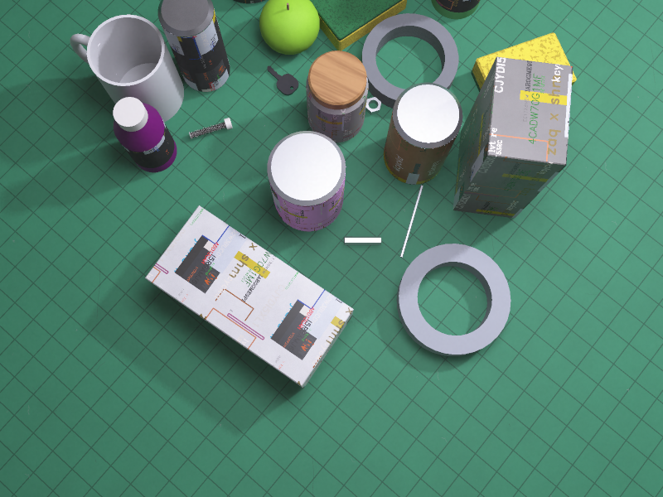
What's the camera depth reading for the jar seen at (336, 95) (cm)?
72.5
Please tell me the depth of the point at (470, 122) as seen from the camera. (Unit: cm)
76.4
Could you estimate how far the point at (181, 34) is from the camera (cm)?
70.8
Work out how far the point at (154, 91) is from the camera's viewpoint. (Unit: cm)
75.8
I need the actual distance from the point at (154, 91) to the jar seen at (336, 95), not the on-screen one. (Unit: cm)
18.6
